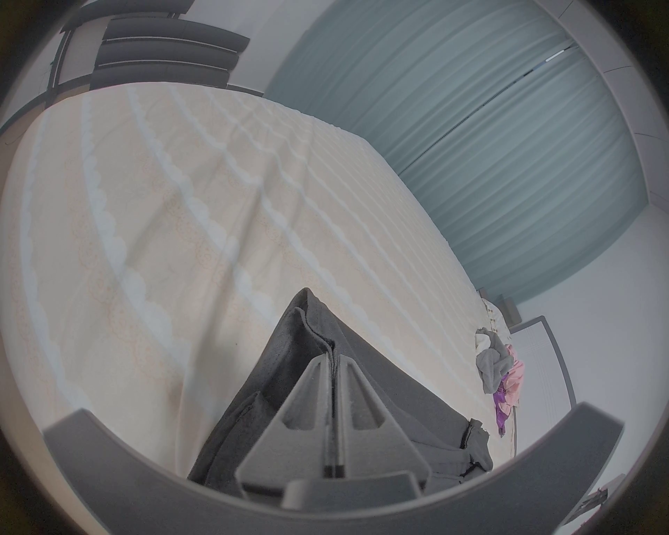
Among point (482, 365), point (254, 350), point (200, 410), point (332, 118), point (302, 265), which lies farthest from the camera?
point (332, 118)

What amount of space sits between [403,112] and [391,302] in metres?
1.59

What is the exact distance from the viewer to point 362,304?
22.3 centimetres

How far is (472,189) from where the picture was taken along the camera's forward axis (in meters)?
1.13

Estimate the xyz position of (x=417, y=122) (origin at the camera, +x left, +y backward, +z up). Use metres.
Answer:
(-0.651, -1.091, 1.130)

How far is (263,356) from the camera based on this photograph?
4.68 inches

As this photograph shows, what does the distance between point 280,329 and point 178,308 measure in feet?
0.25

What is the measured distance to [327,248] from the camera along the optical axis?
0.753ft

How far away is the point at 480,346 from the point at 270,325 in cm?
69.3

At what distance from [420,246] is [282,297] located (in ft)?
1.65

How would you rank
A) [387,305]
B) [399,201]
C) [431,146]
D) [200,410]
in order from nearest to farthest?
[200,410], [387,305], [399,201], [431,146]

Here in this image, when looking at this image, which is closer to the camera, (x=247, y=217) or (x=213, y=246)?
(x=213, y=246)

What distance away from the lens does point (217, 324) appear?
10.9cm

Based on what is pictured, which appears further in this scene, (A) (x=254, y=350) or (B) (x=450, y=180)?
(B) (x=450, y=180)

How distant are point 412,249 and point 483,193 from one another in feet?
4.17

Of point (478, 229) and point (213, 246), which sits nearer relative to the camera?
point (213, 246)

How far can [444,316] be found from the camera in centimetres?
39.8

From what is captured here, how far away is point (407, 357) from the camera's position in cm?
22.9

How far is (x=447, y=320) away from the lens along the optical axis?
0.40 m

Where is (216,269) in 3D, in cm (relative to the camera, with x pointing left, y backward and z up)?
(9.1, -12.5, -0.1)

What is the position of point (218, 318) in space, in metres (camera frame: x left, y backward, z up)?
(0.081, -0.112, -0.036)

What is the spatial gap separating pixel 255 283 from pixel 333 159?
415 millimetres

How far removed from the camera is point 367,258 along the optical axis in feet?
0.93
